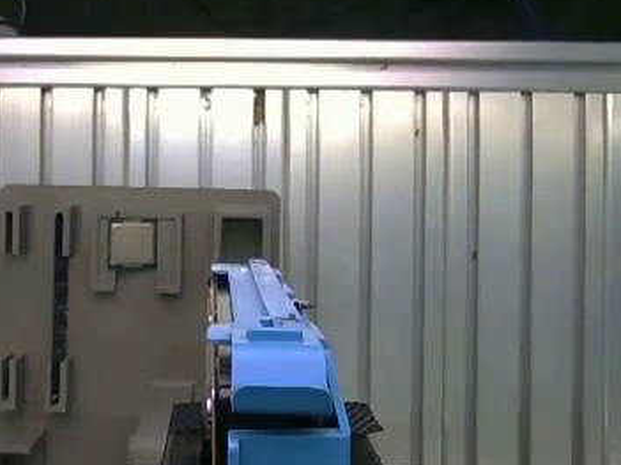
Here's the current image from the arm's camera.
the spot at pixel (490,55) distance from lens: 532 mm
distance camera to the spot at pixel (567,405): 563 mm
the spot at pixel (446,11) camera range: 1377 mm
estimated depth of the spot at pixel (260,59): 517 mm
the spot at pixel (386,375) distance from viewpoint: 546 mm
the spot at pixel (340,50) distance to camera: 522 mm
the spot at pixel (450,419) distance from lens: 554 mm
